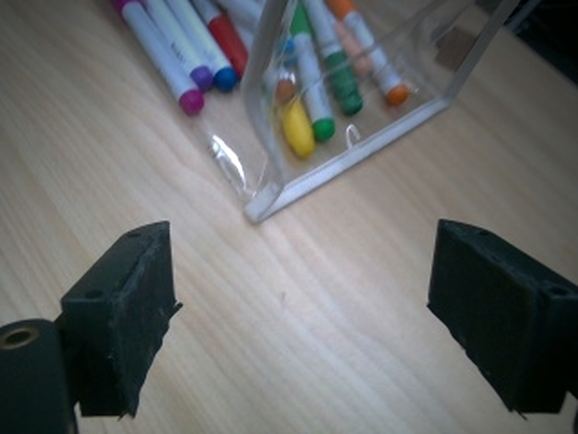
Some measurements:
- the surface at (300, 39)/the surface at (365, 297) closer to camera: The surface at (365, 297).
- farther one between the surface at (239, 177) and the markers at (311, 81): The markers at (311, 81).
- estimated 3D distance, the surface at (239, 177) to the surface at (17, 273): 5 inches.
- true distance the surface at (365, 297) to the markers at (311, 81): 6 inches.
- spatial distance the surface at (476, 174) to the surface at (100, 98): 10 inches.
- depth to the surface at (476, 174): 12 inches.
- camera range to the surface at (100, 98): 9 inches.
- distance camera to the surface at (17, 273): 7 inches.
